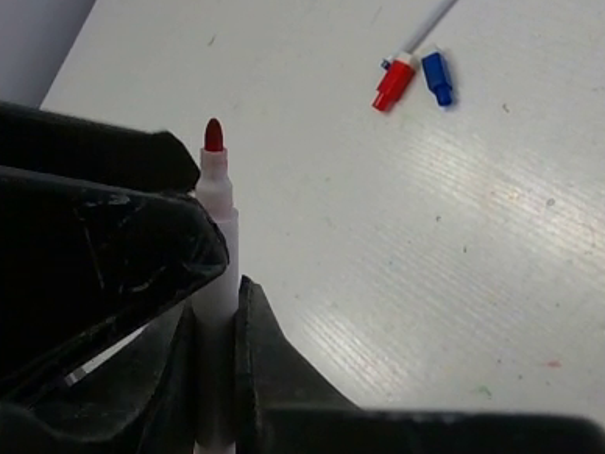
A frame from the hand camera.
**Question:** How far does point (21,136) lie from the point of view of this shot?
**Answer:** 12 cm

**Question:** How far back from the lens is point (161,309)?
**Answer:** 9 cm

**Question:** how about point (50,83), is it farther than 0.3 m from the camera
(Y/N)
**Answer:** Y

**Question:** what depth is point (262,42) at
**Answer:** 50 cm

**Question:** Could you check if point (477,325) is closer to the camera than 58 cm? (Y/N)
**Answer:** Y

